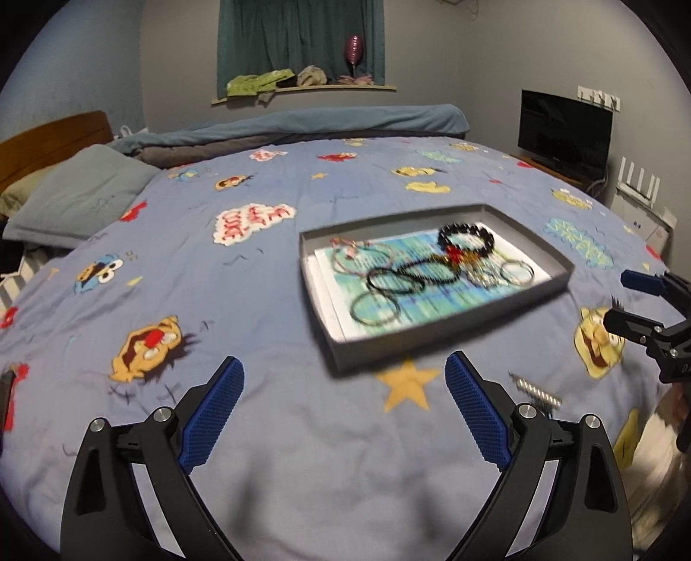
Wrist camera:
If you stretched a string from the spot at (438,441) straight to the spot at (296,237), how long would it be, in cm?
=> about 31.7 centimeters
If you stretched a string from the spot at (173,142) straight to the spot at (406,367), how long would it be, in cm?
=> about 130.4 centimeters
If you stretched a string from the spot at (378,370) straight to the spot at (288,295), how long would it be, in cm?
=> about 13.0 centimeters
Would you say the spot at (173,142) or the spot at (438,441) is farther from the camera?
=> the spot at (173,142)
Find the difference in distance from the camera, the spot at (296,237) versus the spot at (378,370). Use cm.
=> about 17.9 centimeters
